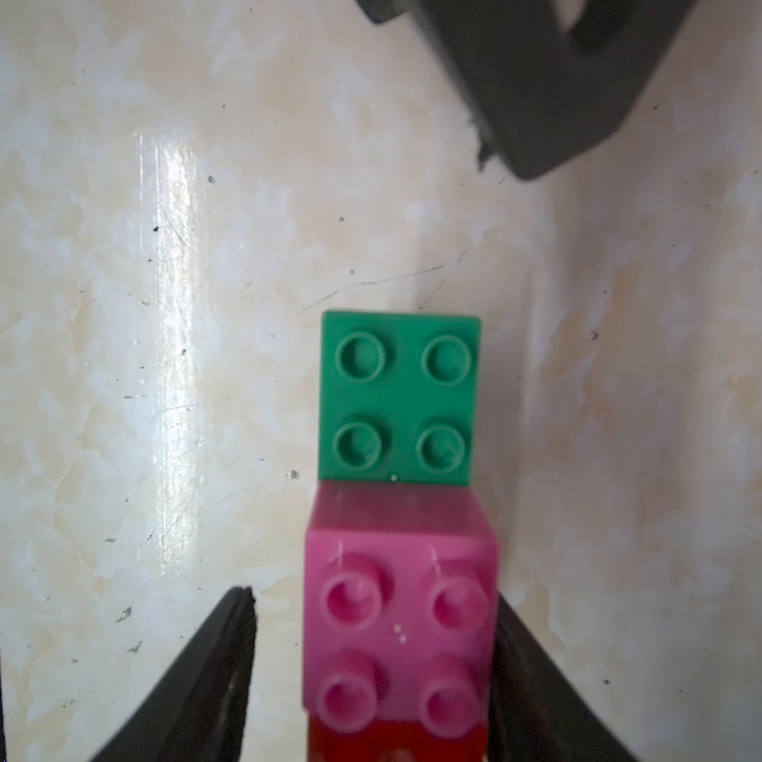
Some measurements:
Rotate this image 180 degrees: would the green brick at pixel (398, 363) then appear lower than the pink square brick at pixel (402, 543)? Yes
If a scanner read this picture from top to bottom, which of the green brick at pixel (398, 363) or the pink square brick at pixel (402, 543) would get scanned last? The pink square brick
